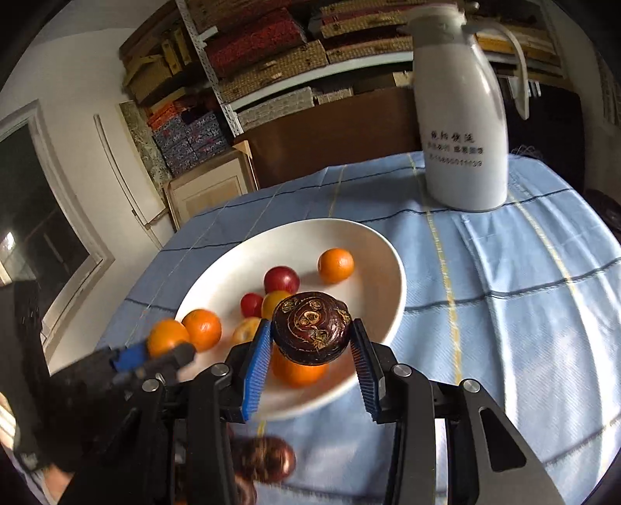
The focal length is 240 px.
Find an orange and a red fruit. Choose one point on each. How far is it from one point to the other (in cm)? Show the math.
Orange: pixel (203, 326), depth ≈ 22.0 cm
Red fruit: pixel (279, 277), depth ≈ 24.1 cm
Gap across the image ≈ 9.1 cm
Depth gap = 24.1 - 22.0 = 2.1 cm
Total distance = √(gap across the image² + depth gap²) = √(9.1² + 2.1²) = 9.3 cm
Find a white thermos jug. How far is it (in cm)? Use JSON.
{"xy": [460, 107], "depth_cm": 20.3}
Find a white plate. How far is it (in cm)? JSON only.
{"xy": [373, 293], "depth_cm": 22.2}
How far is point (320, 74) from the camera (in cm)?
81.1
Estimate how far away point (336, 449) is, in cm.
13.5
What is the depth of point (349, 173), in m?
0.50
